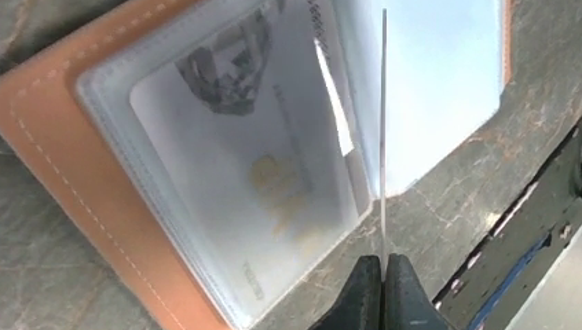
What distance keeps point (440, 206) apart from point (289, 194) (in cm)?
10.8

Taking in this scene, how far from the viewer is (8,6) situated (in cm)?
11.2

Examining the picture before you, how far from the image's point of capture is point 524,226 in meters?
0.336

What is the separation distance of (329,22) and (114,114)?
57mm

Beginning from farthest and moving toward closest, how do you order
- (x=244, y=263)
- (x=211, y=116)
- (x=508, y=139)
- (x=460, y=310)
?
(x=460, y=310) > (x=508, y=139) > (x=244, y=263) > (x=211, y=116)

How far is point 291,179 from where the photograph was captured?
0.541 ft

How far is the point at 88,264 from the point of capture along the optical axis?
0.145m

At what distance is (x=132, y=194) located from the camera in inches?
5.40

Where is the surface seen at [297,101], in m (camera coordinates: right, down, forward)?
(0.002, -0.016, 0.155)

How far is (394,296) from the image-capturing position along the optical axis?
10.6cm

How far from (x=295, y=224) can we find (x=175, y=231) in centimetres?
3.9

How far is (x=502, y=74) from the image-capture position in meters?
0.213

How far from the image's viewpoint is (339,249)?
0.212 m

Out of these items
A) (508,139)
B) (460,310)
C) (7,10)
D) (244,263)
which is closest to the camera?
(7,10)

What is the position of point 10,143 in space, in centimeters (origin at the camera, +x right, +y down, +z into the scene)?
(-5.0, -0.4, 11.7)

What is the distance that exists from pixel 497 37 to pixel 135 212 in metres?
0.132

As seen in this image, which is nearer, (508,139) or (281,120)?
(281,120)

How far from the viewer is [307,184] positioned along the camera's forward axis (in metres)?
0.171

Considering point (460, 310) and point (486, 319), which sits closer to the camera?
point (460, 310)

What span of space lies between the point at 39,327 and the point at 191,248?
3.7 centimetres

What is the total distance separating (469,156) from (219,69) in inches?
5.96

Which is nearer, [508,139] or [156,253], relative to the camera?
[156,253]

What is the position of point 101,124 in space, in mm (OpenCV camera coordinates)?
(-36, -8, 124)
